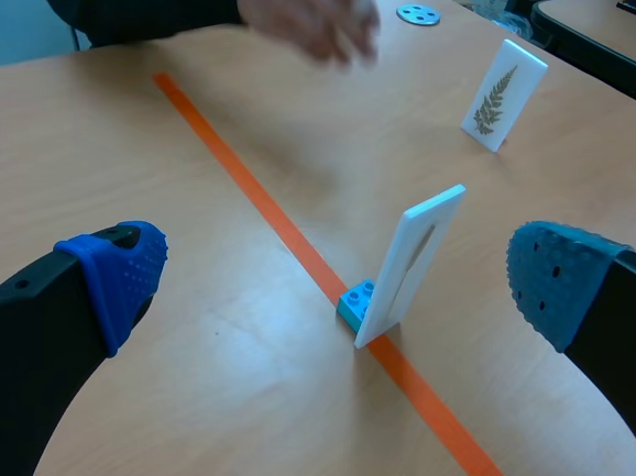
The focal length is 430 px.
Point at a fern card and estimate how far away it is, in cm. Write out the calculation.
Location: (501, 97)
Endpoints: (474, 138), (527, 52)
Size in pixels = sqrt((527 - 474)^2 + (138 - 52)^2) = 101 px
Real size ≈ 10.9 cm
Depth = focal length * real size / size in pixels = 430 * 10.9 / 101 = 46.4 cm
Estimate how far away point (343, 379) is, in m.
0.313
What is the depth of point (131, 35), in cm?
54.0
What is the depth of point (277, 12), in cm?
39.1
